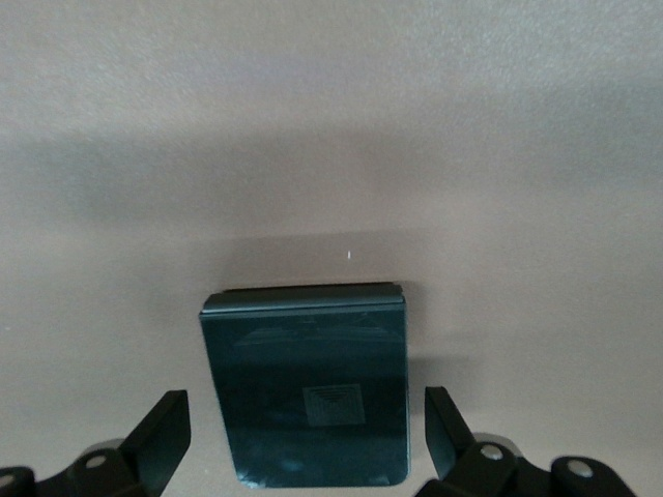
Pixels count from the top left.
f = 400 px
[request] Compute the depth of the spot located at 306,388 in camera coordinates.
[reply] Approximately 0.140 m.
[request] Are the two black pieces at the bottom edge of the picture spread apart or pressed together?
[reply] They are spread apart.
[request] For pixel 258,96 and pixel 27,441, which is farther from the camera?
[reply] Pixel 27,441.
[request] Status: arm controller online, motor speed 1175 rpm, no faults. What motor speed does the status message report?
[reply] The reported motor speed is 1175 rpm.
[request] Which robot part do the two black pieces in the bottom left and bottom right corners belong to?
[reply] Gripper
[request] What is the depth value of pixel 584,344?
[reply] Approximately 0.150 m.
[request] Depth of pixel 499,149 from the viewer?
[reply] Approximately 0.128 m.
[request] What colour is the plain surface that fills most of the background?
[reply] Pale greyish beige
